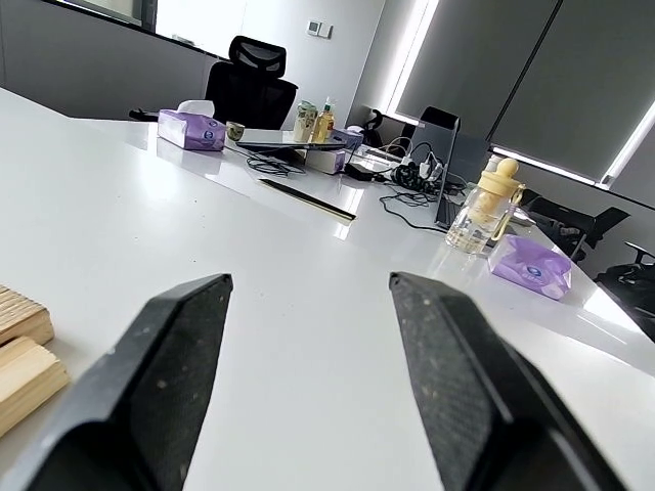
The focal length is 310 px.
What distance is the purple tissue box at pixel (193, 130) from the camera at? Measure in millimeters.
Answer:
About 684 mm
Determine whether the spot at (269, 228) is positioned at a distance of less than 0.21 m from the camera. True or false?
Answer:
False
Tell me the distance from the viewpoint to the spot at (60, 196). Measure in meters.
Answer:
About 0.36 m
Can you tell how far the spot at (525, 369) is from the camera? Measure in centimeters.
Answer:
About 6 cm
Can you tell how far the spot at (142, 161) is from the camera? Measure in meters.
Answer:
About 0.54 m
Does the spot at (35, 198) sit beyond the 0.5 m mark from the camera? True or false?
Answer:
False
